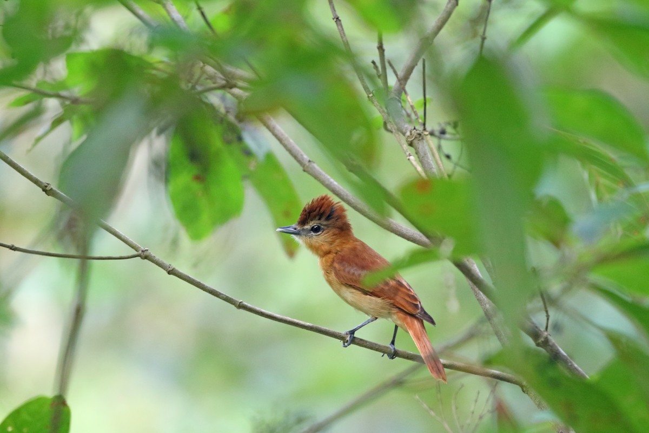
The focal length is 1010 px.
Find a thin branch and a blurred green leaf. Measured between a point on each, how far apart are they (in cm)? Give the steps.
Thin branch: pixel (73, 326), depth ≈ 50.1 cm
Blurred green leaf: pixel (502, 172), depth ≈ 47.3 cm
Difference in the image plane ≈ 22.0 cm
Depth difference = 50.1 − 47.3 = 2.8 cm
Distance = √(difference in the image plane² + depth difference²) = √(22.0² + 2.8²) = 22.2 cm
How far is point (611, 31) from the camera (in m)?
0.51
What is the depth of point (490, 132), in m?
0.48
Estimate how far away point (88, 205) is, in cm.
47.0
